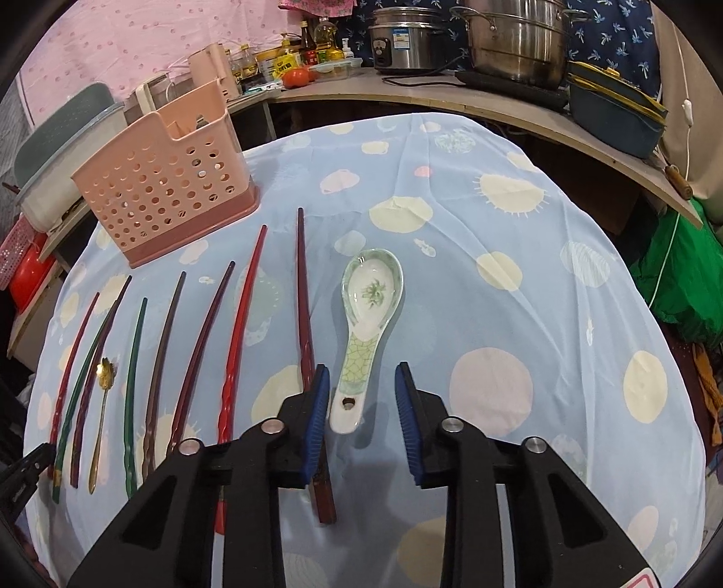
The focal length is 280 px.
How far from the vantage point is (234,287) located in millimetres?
202

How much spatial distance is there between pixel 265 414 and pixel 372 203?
188 millimetres

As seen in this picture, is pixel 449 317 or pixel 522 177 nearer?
pixel 449 317

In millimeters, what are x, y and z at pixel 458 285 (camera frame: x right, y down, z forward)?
(60, -12, 171)

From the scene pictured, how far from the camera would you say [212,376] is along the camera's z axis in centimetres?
15.8

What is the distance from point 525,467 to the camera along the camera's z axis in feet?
0.186

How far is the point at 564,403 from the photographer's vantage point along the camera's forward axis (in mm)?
115

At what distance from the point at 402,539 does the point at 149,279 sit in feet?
1.014

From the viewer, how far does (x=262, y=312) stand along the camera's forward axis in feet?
0.602

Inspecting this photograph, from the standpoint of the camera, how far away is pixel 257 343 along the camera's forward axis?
168 mm

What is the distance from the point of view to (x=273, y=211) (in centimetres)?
25.8

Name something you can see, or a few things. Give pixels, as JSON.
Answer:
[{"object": "rice cooker", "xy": [406, 40]}]

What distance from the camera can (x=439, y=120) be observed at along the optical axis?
12.99 inches

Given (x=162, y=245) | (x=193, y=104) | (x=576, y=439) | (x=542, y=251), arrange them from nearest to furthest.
(x=576, y=439)
(x=542, y=251)
(x=193, y=104)
(x=162, y=245)

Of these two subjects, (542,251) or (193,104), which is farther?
(193,104)

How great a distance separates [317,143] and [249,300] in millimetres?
259

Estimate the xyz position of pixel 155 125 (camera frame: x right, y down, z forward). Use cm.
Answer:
(-18.4, -15.8, 15.6)

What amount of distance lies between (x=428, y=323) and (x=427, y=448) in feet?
0.312
